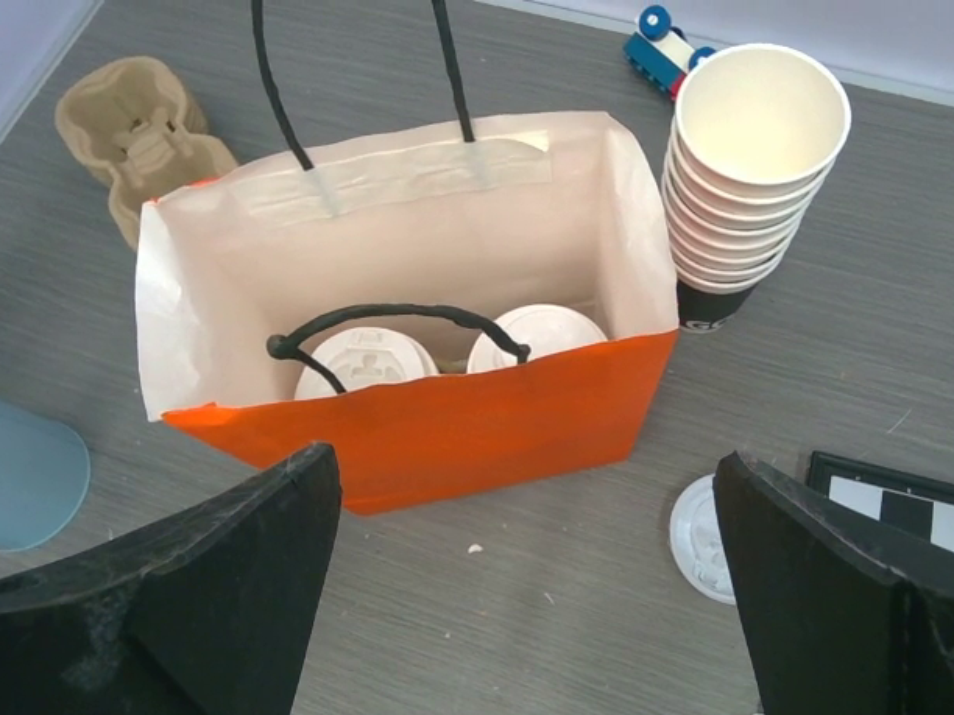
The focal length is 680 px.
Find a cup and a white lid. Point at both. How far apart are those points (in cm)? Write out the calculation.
Cup: at (759, 102), depth ≈ 36.5 cm
White lid: at (696, 536), depth ≈ 48.7 cm
Offset in the image plane ≈ 26.4 cm
Depth offset = 48.7 - 36.5 = 12.2 cm
Total distance = sqrt(offset in the image plane^2 + depth offset^2) = sqrt(26.4^2 + 12.2^2) = 29.1 cm
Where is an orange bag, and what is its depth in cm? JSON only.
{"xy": [507, 221], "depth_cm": 37.5}
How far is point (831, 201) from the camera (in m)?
0.59
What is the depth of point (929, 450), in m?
0.51
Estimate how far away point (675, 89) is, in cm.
60.5
